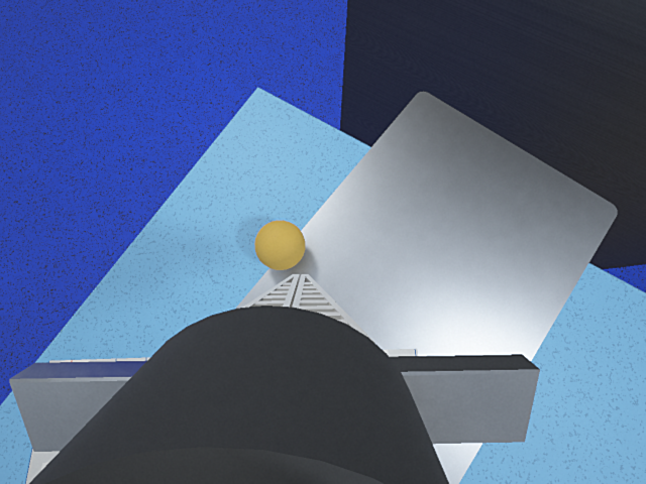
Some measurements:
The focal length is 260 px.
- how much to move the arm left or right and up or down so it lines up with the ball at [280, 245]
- Left 2.0 centimeters / up 0.4 centimeters
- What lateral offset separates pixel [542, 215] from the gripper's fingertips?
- Right 20.4 centimeters
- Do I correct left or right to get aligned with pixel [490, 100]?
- Right
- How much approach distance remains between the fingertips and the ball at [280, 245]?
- 6.8 centimeters
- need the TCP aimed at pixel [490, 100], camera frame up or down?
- Up
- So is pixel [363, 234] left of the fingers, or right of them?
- Right
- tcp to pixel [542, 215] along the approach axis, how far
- 11.1 centimeters
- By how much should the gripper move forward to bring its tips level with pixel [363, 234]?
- 10.9 centimeters
